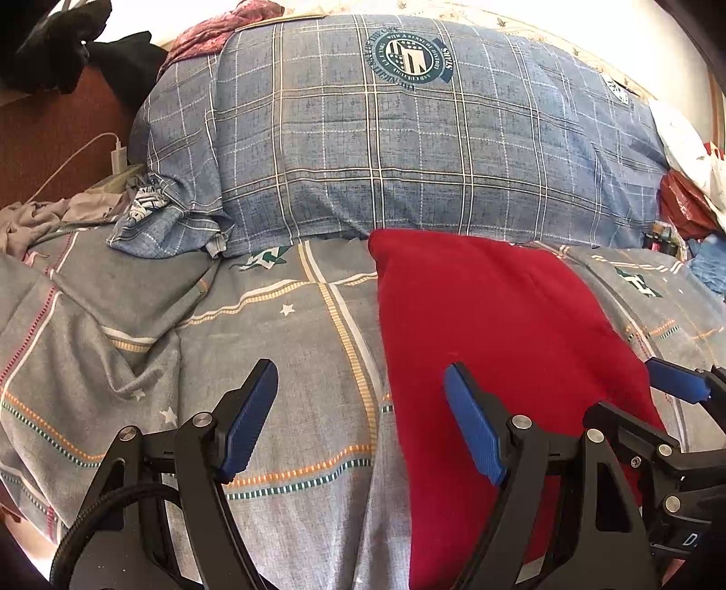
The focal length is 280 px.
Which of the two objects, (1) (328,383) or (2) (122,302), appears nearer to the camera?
(1) (328,383)

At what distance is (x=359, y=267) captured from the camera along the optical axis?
0.35m

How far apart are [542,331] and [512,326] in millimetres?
21

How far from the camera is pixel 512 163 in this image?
0.40 metres

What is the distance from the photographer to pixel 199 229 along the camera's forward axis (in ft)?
1.26

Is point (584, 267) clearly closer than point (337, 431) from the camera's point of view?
No

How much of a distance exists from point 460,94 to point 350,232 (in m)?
0.32

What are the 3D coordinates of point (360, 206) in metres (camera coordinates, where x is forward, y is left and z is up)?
(0.421, -0.001, 0.141)

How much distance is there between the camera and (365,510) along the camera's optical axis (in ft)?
0.41

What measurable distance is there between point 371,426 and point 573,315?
160 millimetres

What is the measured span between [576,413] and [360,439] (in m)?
0.13

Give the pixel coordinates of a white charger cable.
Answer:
(114, 154)

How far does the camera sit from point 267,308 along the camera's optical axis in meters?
0.29

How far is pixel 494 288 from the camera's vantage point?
7.13 inches

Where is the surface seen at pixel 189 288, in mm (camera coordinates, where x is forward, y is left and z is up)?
(335, 233, 11)

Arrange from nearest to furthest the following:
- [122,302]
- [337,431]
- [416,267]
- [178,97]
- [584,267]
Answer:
[337,431]
[416,267]
[122,302]
[584,267]
[178,97]

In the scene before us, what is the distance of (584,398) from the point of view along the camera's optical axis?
0.340 feet

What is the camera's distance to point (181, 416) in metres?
0.18
